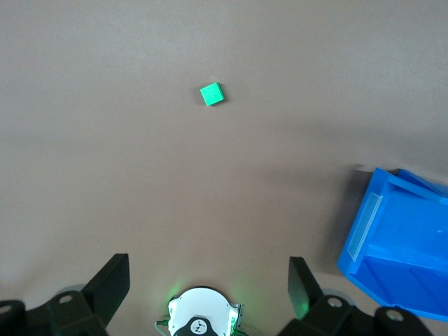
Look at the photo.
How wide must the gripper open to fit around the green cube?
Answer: 1.5 in
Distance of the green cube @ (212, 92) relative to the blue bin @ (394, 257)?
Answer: 21.9 in
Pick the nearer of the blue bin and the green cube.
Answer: the green cube
